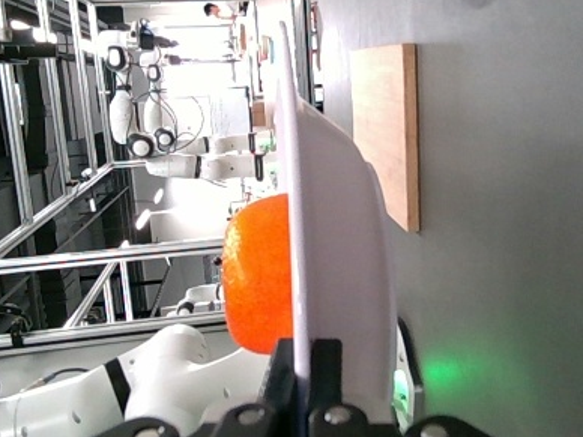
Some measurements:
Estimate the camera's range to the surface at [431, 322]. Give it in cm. 72.0 cm
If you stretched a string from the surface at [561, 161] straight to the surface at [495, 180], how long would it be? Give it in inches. 4.4 in
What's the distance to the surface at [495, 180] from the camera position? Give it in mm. 498 mm
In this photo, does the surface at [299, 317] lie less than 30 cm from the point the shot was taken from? yes
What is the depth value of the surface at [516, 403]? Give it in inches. 19.7 in
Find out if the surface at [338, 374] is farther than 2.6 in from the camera yes
